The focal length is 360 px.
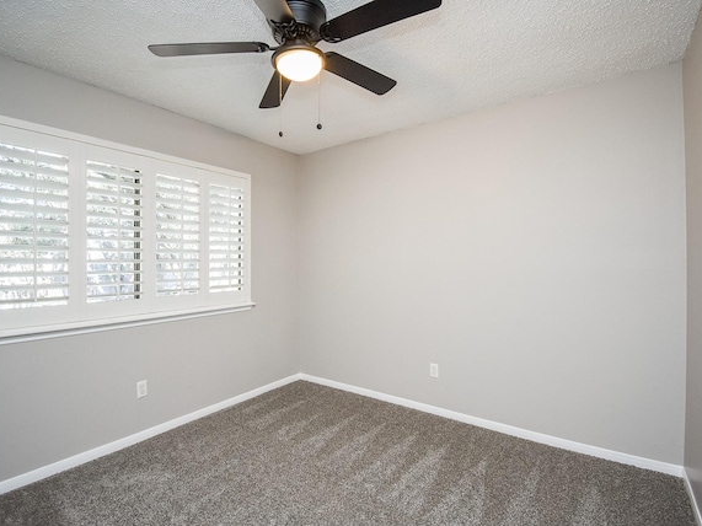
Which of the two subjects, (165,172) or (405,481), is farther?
(165,172)

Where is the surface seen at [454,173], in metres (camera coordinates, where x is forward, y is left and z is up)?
(3.02, -0.85, 0.74)

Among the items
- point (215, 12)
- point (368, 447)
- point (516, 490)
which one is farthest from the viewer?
point (368, 447)

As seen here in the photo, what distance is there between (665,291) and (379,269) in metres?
2.04

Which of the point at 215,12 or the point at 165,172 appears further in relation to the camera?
the point at 165,172

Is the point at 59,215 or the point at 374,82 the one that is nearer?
the point at 374,82

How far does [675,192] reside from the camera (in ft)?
7.28

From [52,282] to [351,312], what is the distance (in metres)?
2.41

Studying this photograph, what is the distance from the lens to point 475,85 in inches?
97.9

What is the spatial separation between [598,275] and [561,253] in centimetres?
26

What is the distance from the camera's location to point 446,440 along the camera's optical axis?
267cm

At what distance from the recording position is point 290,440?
2643 millimetres

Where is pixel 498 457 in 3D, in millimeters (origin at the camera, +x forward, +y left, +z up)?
(2437, -979, -1297)

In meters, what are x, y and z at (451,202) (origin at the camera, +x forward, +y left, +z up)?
(3.04, -0.84, 0.51)

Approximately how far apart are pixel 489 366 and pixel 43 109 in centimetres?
356

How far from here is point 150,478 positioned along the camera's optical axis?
7.08 ft

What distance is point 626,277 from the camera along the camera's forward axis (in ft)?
7.77

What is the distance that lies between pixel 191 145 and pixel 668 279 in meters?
3.52

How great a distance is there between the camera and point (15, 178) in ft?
6.78

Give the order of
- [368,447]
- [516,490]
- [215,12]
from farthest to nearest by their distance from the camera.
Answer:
1. [368,447]
2. [516,490]
3. [215,12]

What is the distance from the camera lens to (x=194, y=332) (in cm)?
302

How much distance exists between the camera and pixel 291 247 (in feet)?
13.1

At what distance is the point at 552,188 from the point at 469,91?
0.91 m
